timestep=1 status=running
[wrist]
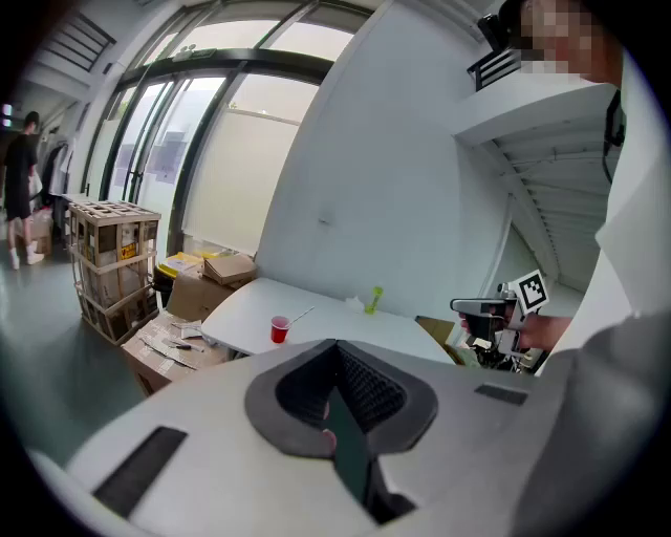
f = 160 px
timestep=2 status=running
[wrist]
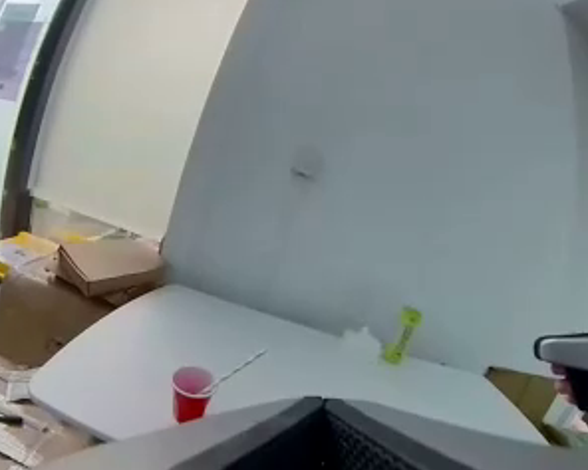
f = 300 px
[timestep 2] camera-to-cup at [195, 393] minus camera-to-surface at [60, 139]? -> -0.807 m
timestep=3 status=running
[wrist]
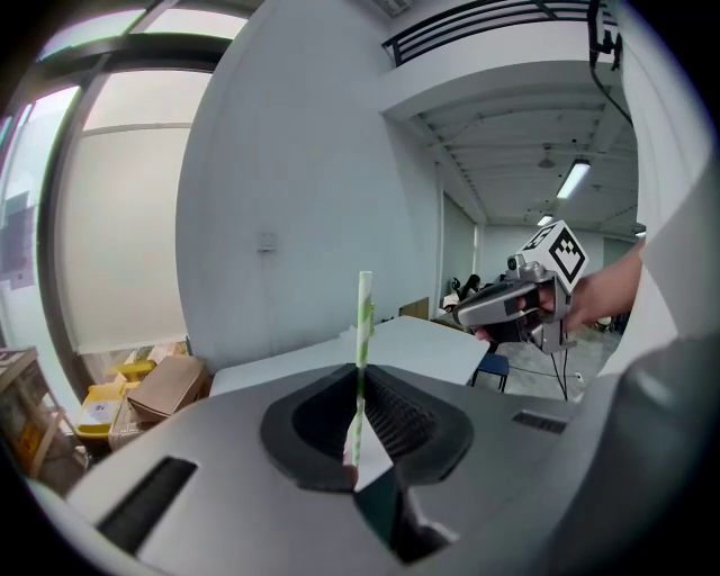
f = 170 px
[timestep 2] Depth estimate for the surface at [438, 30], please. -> 0.902 m
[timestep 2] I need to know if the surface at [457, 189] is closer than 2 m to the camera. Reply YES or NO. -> YES
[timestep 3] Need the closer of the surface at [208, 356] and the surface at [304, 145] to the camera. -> the surface at [208, 356]
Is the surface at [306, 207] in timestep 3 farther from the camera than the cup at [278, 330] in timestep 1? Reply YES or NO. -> YES
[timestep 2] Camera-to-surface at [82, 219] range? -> 1.295 m
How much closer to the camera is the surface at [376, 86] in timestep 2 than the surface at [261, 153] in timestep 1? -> 0.152 m
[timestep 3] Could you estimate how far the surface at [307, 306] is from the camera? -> 0.852 m
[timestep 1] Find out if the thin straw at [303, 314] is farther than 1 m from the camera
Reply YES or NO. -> NO
